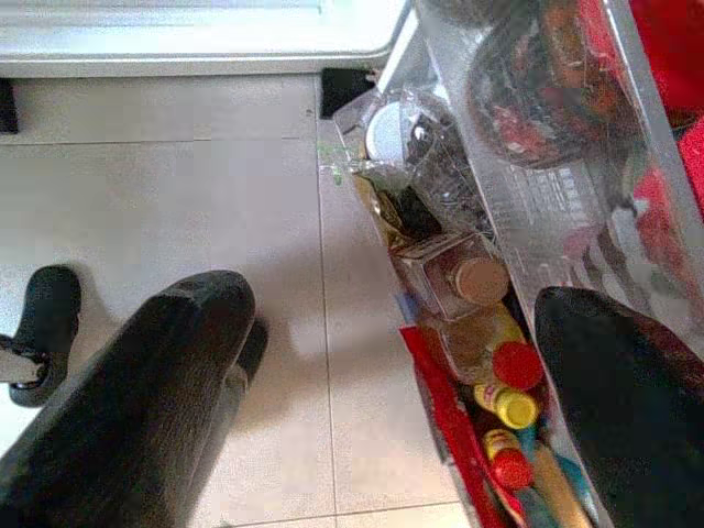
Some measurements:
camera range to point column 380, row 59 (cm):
62.9
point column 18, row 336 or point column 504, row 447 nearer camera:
point column 504, row 447
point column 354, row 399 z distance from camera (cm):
70.8
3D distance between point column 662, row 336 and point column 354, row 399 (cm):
67.0
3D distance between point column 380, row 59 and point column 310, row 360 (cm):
45.7
